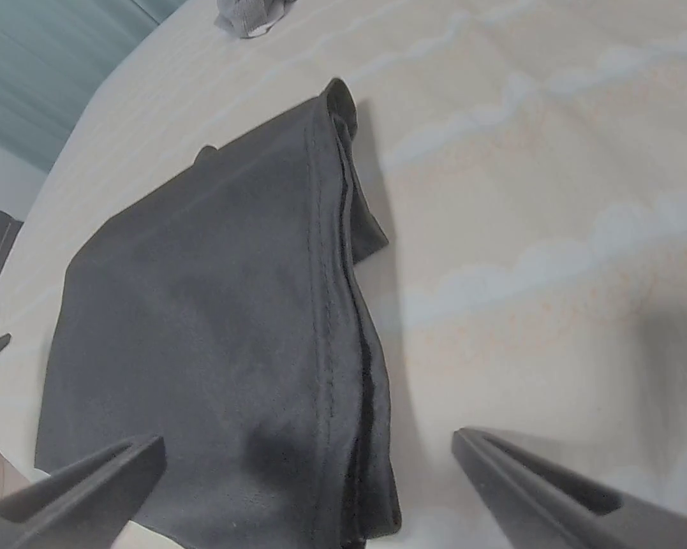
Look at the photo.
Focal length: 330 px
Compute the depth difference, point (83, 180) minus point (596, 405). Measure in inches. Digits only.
15.3
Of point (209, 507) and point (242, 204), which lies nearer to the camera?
point (209, 507)
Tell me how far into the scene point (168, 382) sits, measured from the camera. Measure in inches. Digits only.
5.7
